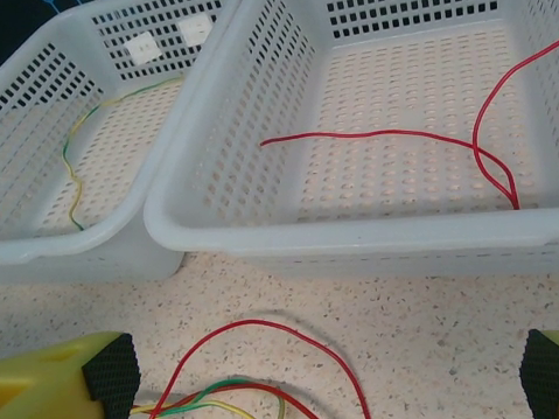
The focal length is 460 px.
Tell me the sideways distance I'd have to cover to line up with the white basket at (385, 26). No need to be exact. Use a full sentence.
The side offset from the fingertips to the white basket at (385, 26) works out to 6 centimetres right.
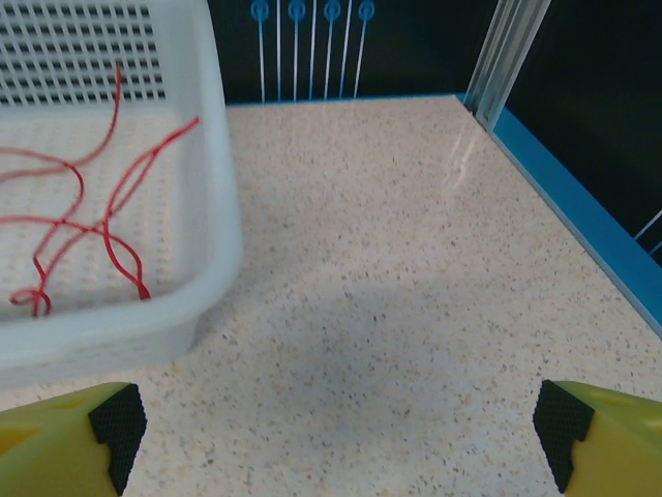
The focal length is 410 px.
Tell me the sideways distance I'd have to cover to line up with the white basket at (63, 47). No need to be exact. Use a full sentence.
The side offset from the fingertips to the white basket at (63, 47) works out to 24 centimetres left.
